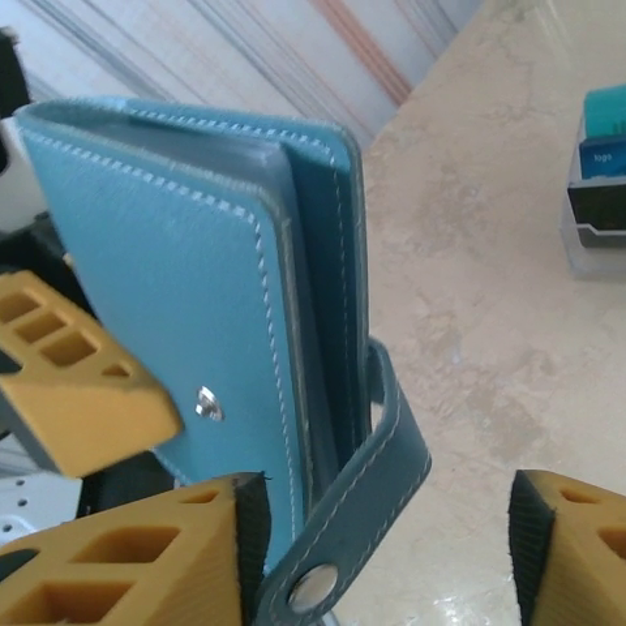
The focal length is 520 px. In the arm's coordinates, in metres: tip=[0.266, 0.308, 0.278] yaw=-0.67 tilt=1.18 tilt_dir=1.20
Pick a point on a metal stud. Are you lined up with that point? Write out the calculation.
Metal stud: at (208, 407)
Spot straight below the gripper: (389, 495)
Error right in the picture ≈ -0.035 m
Error up in the picture ≈ 0.020 m
Picture right, in the arm's axes = (cos(yaw), sin(yaw)) = (cos(-0.67), sin(-0.67)) = (0.784, -0.621)
Picture up, in the arm's axes = (-sin(yaw), cos(yaw)) = (0.621, 0.784)
Move = error right · picture right + error up · picture up = -0.035 · (0.784, -0.621) + 0.020 · (0.621, 0.784) = (-0.015, 0.037) m
Goal = tip + move = (0.266, 0.308) + (-0.015, 0.037) = (0.251, 0.345) m
Length of the move = √((-0.015)² + 0.037²) = 0.040 m
Lined up (within 0.02 m)? 0.040 ≥ 0.02, so no
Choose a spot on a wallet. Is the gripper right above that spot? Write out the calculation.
Wallet: at (210, 227)
Spot straight below the gripper: (389, 495)
Error right in the picture ≈ 0.002 m
Error up in the picture ≈ 0.028 m
Picture right, in the arm's axes = (cos(yaw), sin(yaw)) = (cos(-0.67), sin(-0.67)) = (0.784, -0.621)
Picture up, in the arm's axes = (-sin(yaw), cos(yaw)) = (0.621, 0.784)
Move = error right · picture right + error up · picture up = 0.002 · (0.784, -0.621) + 0.028 · (0.621, 0.784) = (0.019, 0.021) m
Goal = tip + move = (0.266, 0.308) + (0.019, 0.021) = (0.285, 0.329) m
Length of the move = √(0.019² + 0.021²) = 0.028 m
Lined up (within 0.02 m)? 0.028 ≥ 0.02, so no
